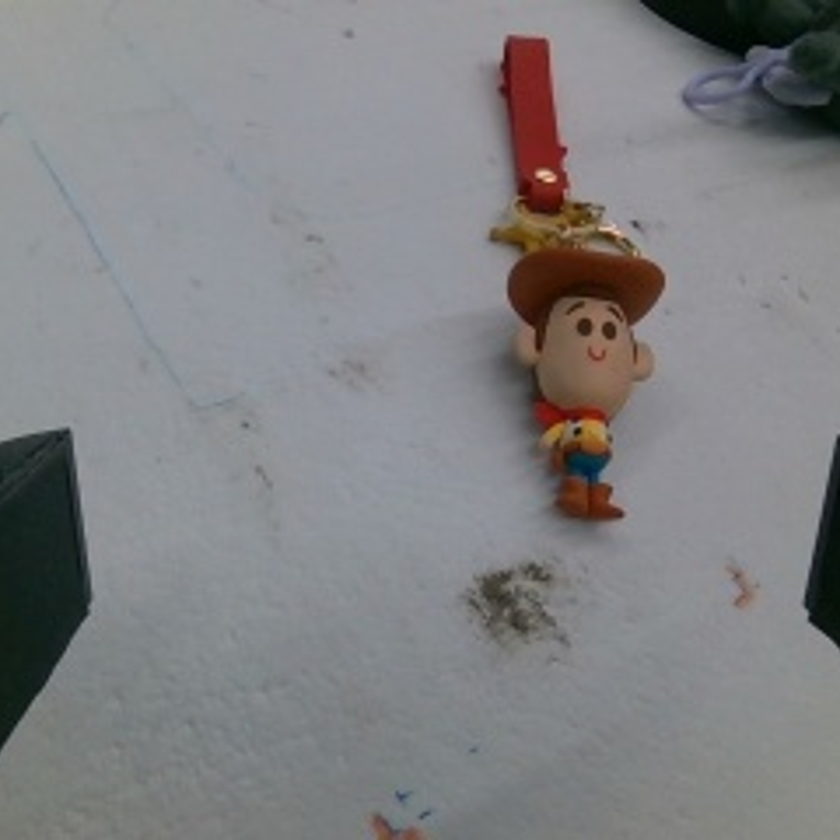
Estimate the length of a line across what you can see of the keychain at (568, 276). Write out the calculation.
Real size: about 3.7 cm
Edges: (510, 289), (650, 259)
Apparent size = sqrt((650 - 510)^2 + (289 - 259)^2) = 143 px
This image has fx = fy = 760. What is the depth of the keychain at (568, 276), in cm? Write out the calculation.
Distance from the camera = focal length * real size / apparent size = 760 * 3.7 / 143 = 19.7 cm
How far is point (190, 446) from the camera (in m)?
0.181
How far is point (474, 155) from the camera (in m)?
0.278
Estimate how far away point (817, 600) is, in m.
0.096
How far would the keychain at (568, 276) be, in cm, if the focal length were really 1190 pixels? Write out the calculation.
Distance from the camera = focal length * real size / apparent size = 1190 * 3.7 / 143 = 30.8 cm
